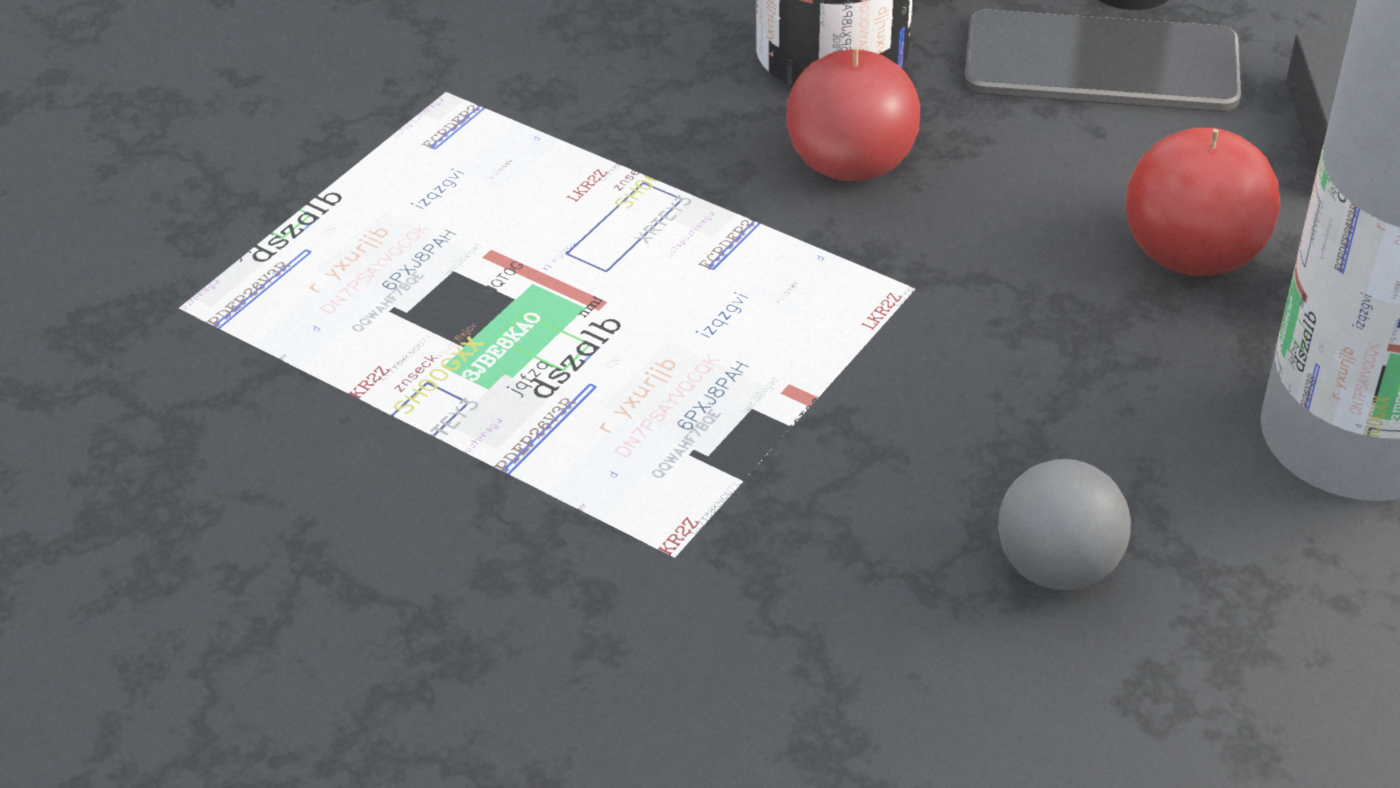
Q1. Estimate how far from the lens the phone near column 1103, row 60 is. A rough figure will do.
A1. 120 centimetres.

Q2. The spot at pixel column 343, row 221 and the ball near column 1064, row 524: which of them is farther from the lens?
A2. The spot at pixel column 343, row 221.

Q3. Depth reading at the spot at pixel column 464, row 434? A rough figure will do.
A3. 101 centimetres.

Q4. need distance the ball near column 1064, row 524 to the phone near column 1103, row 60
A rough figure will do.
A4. 39 centimetres.

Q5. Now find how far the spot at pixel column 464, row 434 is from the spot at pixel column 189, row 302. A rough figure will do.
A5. 17 centimetres.

